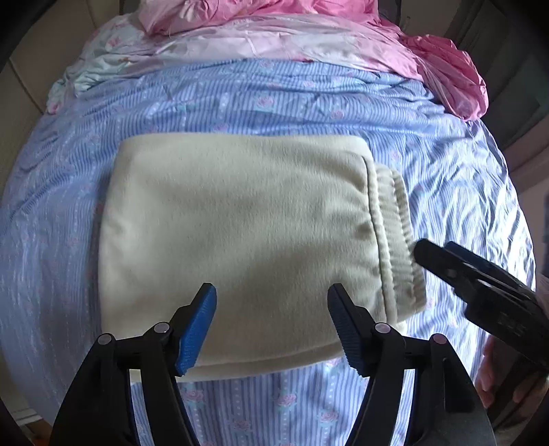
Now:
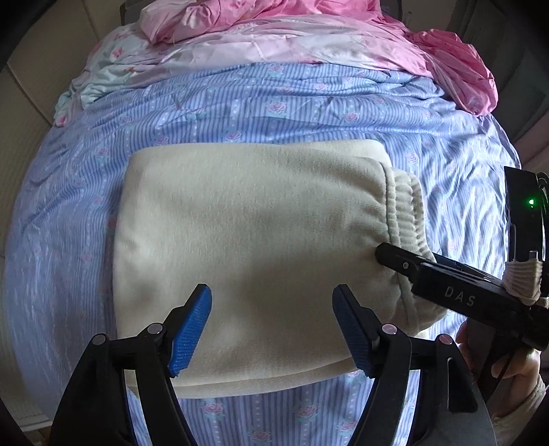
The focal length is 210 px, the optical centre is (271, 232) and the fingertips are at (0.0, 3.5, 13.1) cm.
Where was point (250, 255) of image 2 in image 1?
[232, 240]
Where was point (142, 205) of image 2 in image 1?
[130, 191]
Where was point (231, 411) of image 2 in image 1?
[211, 397]
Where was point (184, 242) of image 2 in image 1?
[168, 226]
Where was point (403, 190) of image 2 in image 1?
[385, 182]
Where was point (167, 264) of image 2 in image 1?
[151, 248]
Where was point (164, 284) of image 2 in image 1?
[148, 268]
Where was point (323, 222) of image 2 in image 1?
[304, 209]
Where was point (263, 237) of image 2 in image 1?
[244, 223]
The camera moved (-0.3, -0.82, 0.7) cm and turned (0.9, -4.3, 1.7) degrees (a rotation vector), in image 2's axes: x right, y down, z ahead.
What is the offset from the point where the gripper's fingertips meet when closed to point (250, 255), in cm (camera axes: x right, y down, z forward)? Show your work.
Same point in image 1: (232, 240)
Lens distortion: small
Without the rotation = (232, 240) rotated by (-0.9, 4.3, -1.7) degrees = (248, 244)
Shift in y = 244 − 255 = -11 px
Pixels from centre = 244 − 232 = 12 px
Depth = (focal length × move down − pixels from centre × move ahead) / shift = (210 × (-0.82) − 12 × 0.7) / (-11) = (-172.2 − 8.4) / (-11) = -180.6 / (-11) = 16.4 cm
Right of the camera = (x − centre x) × depth / focal length = (250 − 271) × 16.4 / 210 = -1.6 cm
Down from the camera = (y − centre y) × depth / focal length = (255 − 232) × 16.4 / 210 = 1.8 cm
From the fingertips = (right, down, depth) − fingertips = (-1.6, 1.8, 16.4) − (0.0, 3.5, 13.1) = (-1.6, -1.7, 3.3) cm
Between the fingers? no
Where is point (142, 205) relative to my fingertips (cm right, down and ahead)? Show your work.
Same point in image 1: (130, 191)
Lens distortion: too large to triangulate
Depth by eye ≈ 17.1 cm
Right of the camera ≈ -12.2 cm
Down from the camera ≈ -2.5 cm
From the fingertips = (right, down, depth) − fingertips = (-12.2, -2.5, 17.1) − (0.0, 3.5, 13.1) = (-12.2, -6.0, 4.0) cm
Between the fingers? no
